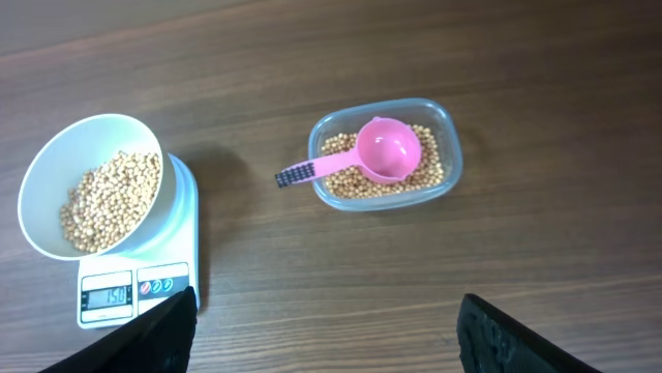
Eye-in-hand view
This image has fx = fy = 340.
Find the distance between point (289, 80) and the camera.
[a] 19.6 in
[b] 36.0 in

a

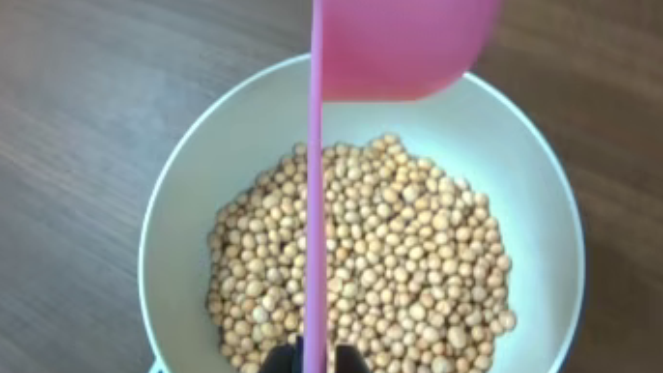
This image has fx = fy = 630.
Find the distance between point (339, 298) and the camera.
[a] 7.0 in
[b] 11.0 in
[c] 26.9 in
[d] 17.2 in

b

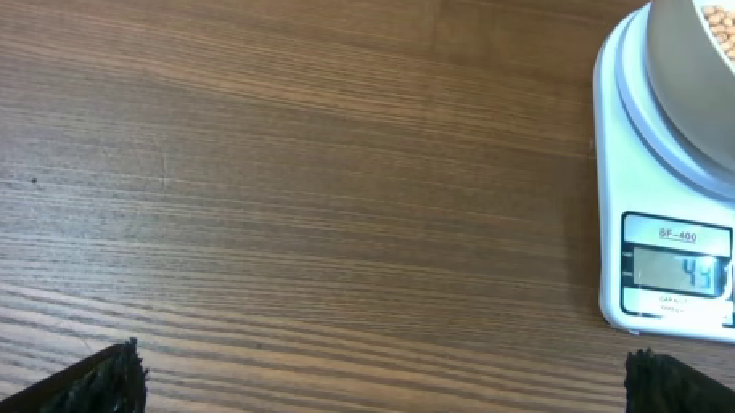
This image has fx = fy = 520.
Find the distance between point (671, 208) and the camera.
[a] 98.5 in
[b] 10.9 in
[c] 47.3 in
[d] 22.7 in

b

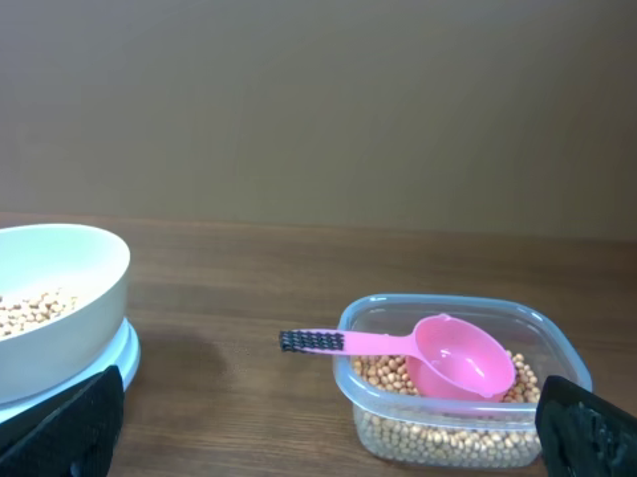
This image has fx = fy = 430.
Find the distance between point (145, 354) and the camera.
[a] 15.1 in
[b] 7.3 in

a

